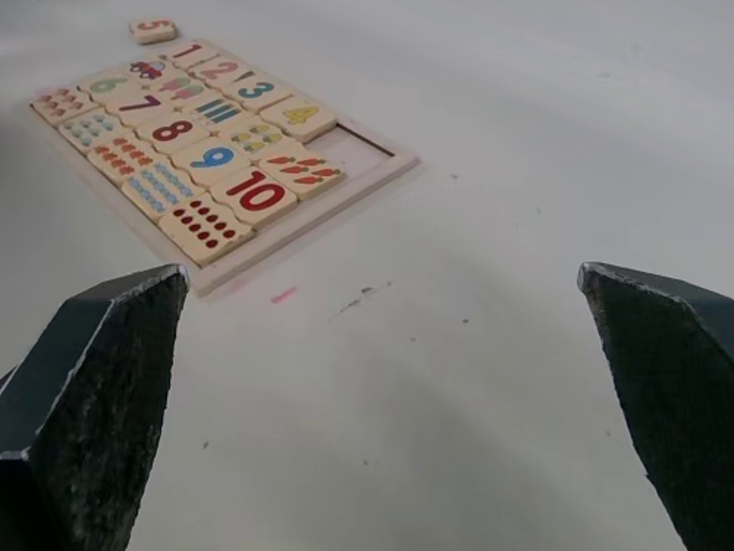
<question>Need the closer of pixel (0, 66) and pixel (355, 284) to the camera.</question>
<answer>pixel (355, 284)</answer>
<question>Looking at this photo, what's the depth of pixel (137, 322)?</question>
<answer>~7.9 centimetres</answer>
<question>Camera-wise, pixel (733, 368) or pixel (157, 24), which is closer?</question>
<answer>pixel (733, 368)</answer>
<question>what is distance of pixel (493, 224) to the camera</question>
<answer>~24.7 centimetres</answer>
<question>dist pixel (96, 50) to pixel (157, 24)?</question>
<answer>~4.9 centimetres</answer>
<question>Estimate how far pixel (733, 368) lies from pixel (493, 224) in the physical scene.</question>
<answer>~18.2 centimetres</answer>
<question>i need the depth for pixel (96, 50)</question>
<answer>~36.7 centimetres</answer>
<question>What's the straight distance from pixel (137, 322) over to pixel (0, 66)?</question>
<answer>~37.2 centimetres</answer>
